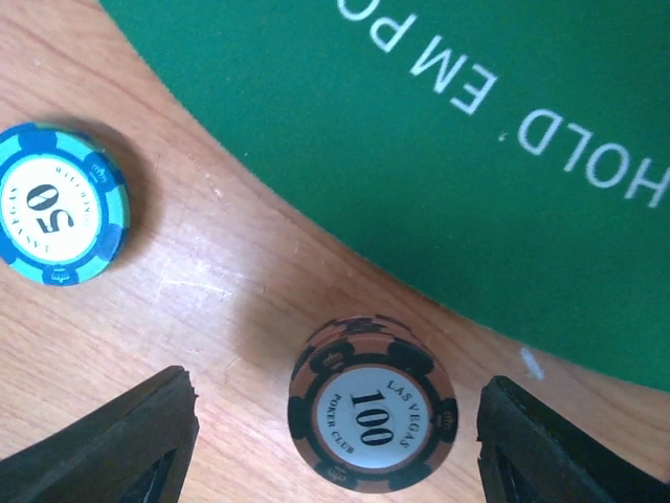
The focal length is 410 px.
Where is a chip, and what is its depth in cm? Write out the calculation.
Pixel: (64, 193)
Edge pixels: (64, 131), (64, 285)
Span in pixels = 285 − 131 = 154 px
Actual span ≈ 3.9 cm
Distance from the camera = focal length × actual span ÷ span in pixels = 410 × 3.9 ÷ 154 = 10.4 cm
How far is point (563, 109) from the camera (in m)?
0.10
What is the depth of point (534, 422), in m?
0.07
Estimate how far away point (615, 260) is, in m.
0.10
